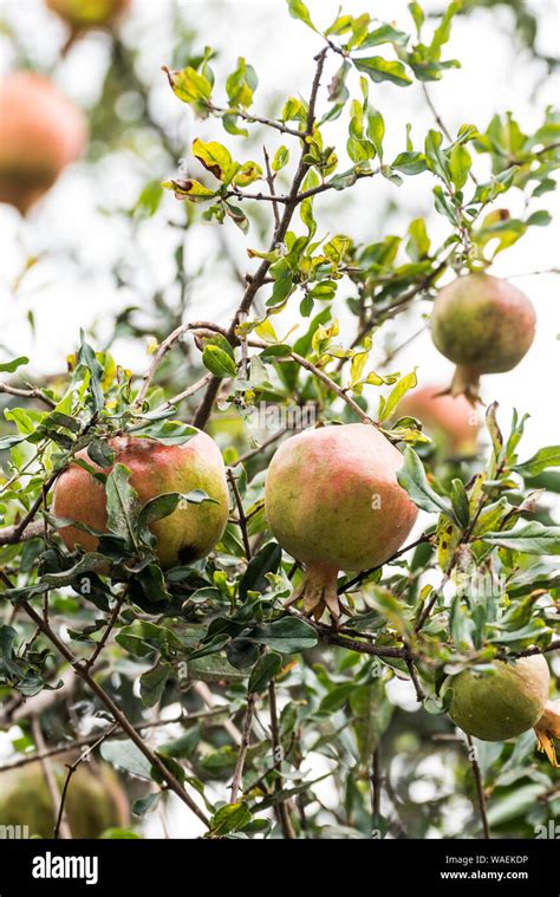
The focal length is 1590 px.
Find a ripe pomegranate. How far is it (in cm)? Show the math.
Position in the image: (336, 506)
Edge pixels: (319, 617), (345, 426)
Span in the image = sqrt((345 - 319)^2 + (617 - 426)^2) = 193 px
Actual span: about 11.0 cm
Depth = focal length * actual span / span in the image = 1590 * 11.0 / 193 = 90.6 cm
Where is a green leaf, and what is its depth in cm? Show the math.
Position in the image: (421, 486)
Edge pixels: (404, 449), (453, 520)
Span in the image = sqrt((453 - 404)^2 + (520 - 449)^2) = 86 px
Actual span: about 4.7 cm
Depth = focal length * actual span / span in the image = 1590 * 4.7 / 86 = 86.9 cm
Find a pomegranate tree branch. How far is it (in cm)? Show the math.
Position in the image: (274, 242)
Edge pixels: (203, 427), (327, 47)
Span in the image = sqrt((327 - 203)^2 + (427 - 47)^2) = 400 px
Actual span: about 24.0 cm
Depth = focal length * actual span / span in the image = 1590 * 24.0 / 400 = 95.4 cm
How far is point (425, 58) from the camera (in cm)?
98.1
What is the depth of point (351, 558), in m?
0.913
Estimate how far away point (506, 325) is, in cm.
114.9
